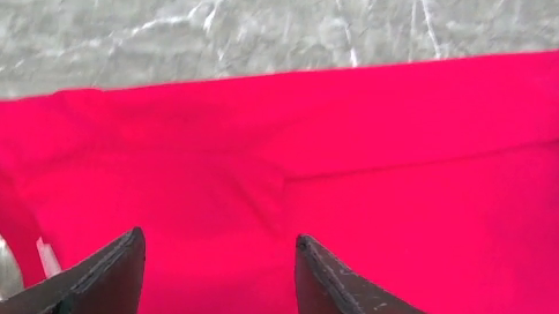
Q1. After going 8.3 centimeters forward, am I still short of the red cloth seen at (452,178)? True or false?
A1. True

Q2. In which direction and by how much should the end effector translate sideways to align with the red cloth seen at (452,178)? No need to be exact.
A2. Right by 21 centimeters

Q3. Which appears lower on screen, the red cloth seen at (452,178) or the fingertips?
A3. The fingertips

